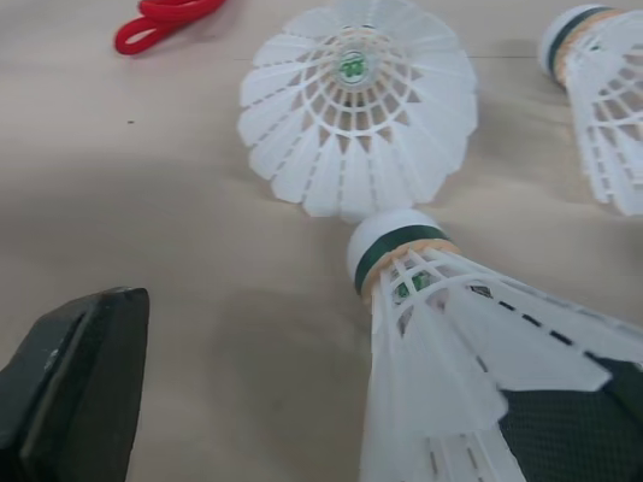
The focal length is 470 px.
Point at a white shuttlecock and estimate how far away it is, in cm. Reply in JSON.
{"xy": [358, 123], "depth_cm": 15.0}
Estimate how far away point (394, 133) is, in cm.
14.6
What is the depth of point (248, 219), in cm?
14.6
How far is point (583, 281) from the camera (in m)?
0.12
